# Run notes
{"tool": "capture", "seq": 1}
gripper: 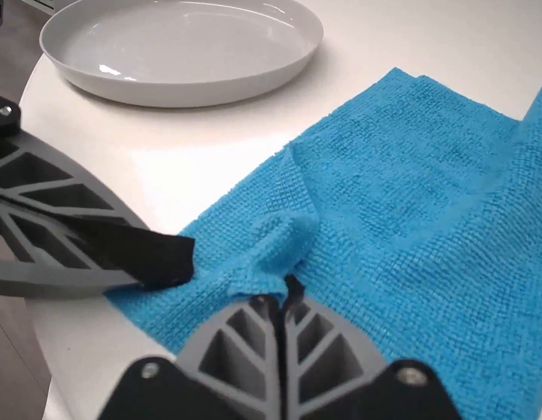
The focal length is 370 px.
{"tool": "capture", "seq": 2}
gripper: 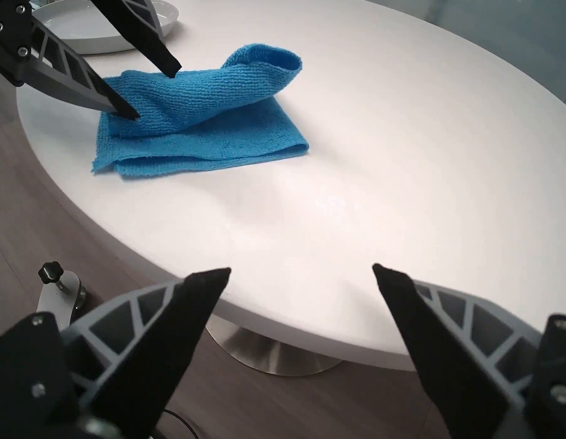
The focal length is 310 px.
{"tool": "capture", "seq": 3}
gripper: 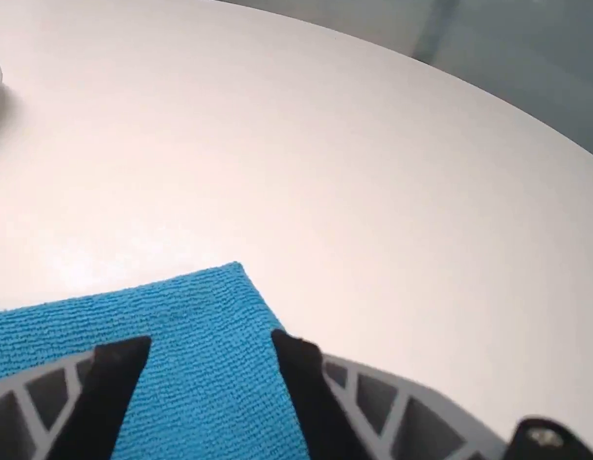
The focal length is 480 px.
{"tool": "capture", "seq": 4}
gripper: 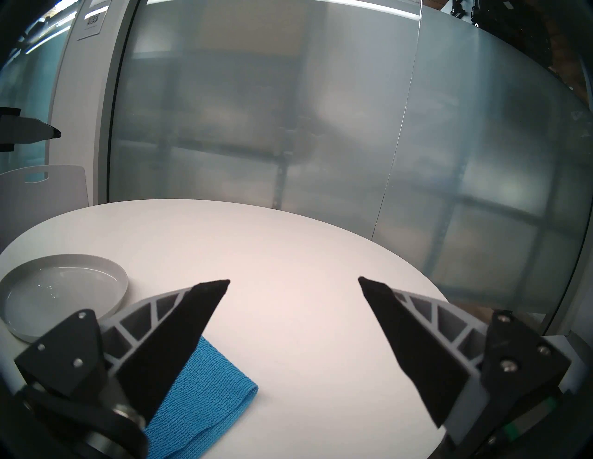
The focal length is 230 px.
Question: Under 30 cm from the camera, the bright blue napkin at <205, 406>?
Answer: yes

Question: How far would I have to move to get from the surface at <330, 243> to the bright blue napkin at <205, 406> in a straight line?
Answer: Somewhere around 51.2 cm.

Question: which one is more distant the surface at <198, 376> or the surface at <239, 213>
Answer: The surface at <239, 213> is the farther one.

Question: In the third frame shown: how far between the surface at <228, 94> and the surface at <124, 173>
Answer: Straight line: 18.1 cm.

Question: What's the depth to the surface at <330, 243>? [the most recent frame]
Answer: It's about 63.1 cm away.

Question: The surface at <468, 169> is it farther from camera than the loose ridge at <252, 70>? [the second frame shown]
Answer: yes

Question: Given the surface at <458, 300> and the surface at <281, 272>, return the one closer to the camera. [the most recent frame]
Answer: Going with the surface at <281, 272>.

